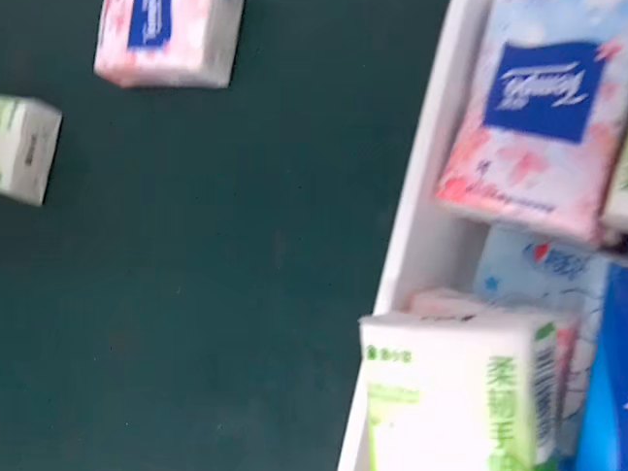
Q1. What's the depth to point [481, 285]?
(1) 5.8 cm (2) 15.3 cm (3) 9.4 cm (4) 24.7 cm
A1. (4) 24.7 cm

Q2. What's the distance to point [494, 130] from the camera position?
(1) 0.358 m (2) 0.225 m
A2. (2) 0.225 m

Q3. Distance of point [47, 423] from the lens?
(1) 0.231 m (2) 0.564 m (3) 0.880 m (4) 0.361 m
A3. (4) 0.361 m

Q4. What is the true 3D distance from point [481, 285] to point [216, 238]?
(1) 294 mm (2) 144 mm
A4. (2) 144 mm

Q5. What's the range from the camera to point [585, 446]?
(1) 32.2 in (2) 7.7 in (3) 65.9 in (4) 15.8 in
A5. (2) 7.7 in

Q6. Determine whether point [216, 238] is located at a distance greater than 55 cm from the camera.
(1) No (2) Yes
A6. (1) No

